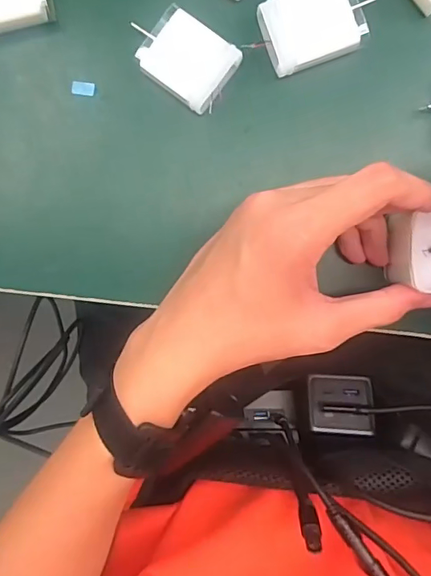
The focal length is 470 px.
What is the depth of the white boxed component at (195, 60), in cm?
27.9
